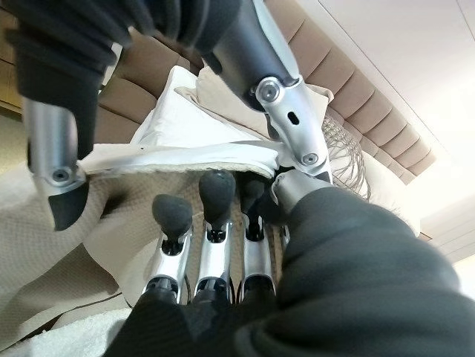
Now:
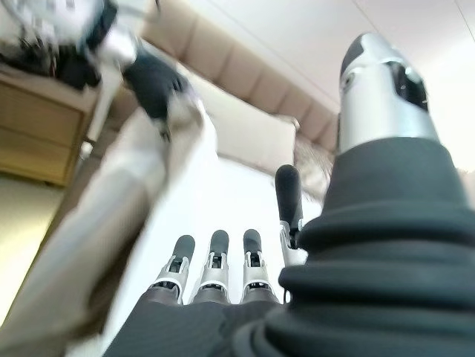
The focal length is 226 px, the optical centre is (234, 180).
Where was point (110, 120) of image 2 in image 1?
[123, 67]
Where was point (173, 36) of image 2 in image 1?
out of view
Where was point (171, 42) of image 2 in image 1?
out of view
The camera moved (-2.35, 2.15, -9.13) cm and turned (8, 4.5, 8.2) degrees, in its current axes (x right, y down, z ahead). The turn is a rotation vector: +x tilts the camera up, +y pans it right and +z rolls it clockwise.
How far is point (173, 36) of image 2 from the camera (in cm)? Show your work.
Same point in image 1: out of view, so can't triangulate
Estimated depth ~ 93.7 cm
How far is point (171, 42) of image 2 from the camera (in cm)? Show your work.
Same point in image 1: out of view, so can't triangulate
Estimated depth ~ 94.6 cm
